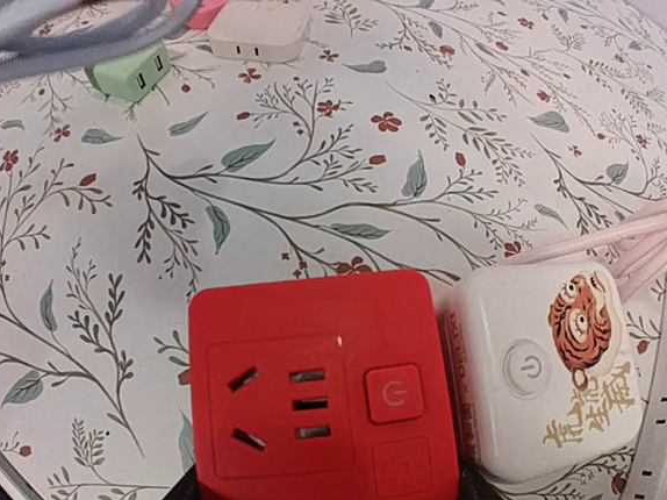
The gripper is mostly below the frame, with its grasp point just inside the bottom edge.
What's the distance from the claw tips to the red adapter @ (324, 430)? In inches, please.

0.9 in in a straight line.

